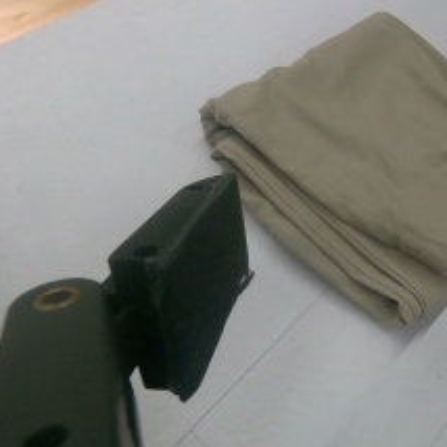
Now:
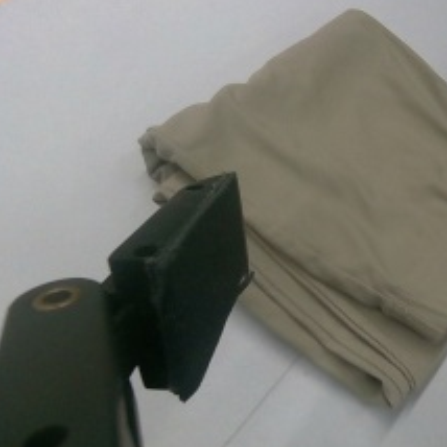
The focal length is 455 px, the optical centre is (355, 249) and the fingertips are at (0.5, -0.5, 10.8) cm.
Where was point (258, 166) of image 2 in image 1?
[298, 131]
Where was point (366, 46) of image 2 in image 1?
[391, 42]
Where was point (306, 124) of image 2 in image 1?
[338, 101]
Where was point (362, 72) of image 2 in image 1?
[387, 62]
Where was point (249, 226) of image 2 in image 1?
[288, 178]
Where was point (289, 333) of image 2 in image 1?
[320, 265]
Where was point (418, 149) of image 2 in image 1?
[434, 125]
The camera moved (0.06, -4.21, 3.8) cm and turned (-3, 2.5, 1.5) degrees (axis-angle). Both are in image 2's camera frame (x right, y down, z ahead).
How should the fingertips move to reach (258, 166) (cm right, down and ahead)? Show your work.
In image 1: (298, 131)
Lens distortion: small
With the camera's turn undone = (298, 131) rotated by (3, -2.5, -1.5) degrees = (273, 106)
Disparity in y = 106 - 166 = -60 px
Pixels from centre = 106 - 249 = -143 px
Depth = (focal length * move down - pixels from centre * move ahead) / disparity = (455 * (-4.21) - (-143) * 3.8) / (-60) = (-1915.55 - (-543.4)) / (-60) = -1372.15 / (-60) = 22.9 cm
Right of the camera = (x - centre x) * depth / focal length = (258 - 355) * 22.9 / 455 = -4.9 cm
Down from the camera = (y - centre y) * depth / focal length = (166 - 249) * 22.9 / 455 = -4.2 cm
From the fingertips = (right, down, depth) - fingertips = (-4.9, -4.2, 22.9) - (0.5, -0.5, 10.8) = (-5.4, -3.7, 12.1) cm
Between the fingers? no
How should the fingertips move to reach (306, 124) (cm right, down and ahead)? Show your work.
In image 1: (338, 101)
Lens distortion: small
With the camera's turn undone = (338, 101) rotated by (3, -2.5, -1.5) degrees = (313, 74)
Disparity in y = 74 - 124 = -50 px
Pixels from centre = 74 - 249 = -175 px
Depth = (focal length * move down - pixels from centre * move ahead) / disparity = (455 * (-4.21) - (-175) * 3.8) / (-50) = (-1915.55 - (-665)) / (-50) = -1250.55 / (-50) = 25.0 cm
Right of the camera = (x - centre x) * depth / focal length = (306 - 355) * 25.0 / 455 = -2.7 cm
Down from the camera = (y - centre y) * depth / focal length = (124 - 249) * 25.0 / 455 = -6.9 cm
From the fingertips = (right, down, depth) - fingertips = (-2.7, -6.9, 25.0) - (0.5, -0.5, 10.8) = (-3.2, -6.4, 14.2) cm
Between the fingers? no
